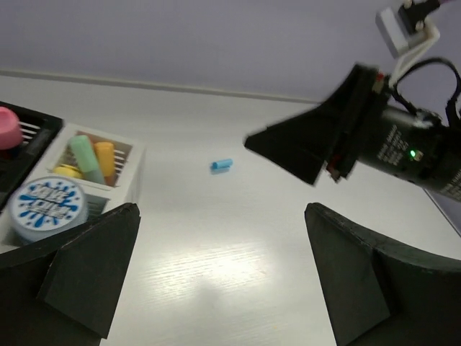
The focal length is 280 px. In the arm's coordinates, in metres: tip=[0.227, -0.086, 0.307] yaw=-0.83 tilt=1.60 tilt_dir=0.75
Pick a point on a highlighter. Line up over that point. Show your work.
Highlighter: at (81, 145)
Where the gripper would land: (158, 335)
Gap right in the image ≈ -0.140 m
Gap up in the image ≈ 0.174 m
Image right, in the arm's axes = (cos(yaw), sin(yaw)) = (cos(-0.83), sin(-0.83)) = (0.675, -0.738)
Image up, in the arm's axes = (-sin(yaw), cos(yaw)) = (0.738, 0.675)
Move = gap right · image right + gap up · image up = -0.140 · (0.675, -0.738) + 0.174 · (0.738, 0.675) = (0.034, 0.221) m
Target = tip + move = (0.227, -0.086) + (0.034, 0.221) = (0.261, 0.135) m
Distance to move = √(0.034² + 0.221²) = 0.224 m
Already lined up (within 0.02 m)? 0.224 ≥ 0.02, so no
